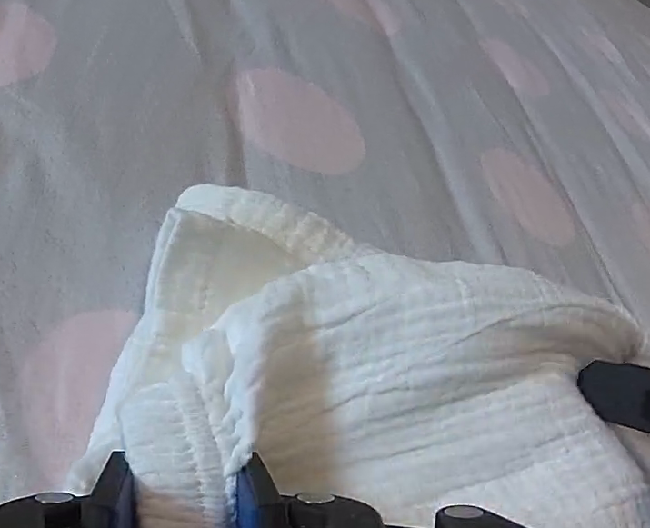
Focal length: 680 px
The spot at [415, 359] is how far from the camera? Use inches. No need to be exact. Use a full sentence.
The depth of the spot at [415, 359] is 7 inches.

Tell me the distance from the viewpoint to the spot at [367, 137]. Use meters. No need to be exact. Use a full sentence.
In camera coordinates, the spot at [367, 137] has a depth of 0.34 meters.

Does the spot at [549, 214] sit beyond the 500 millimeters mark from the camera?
No

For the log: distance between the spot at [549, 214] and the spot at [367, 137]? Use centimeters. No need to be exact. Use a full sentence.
The Euclidean distance from the spot at [549, 214] to the spot at [367, 137] measures 12 centimeters.

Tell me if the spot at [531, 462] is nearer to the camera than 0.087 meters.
No

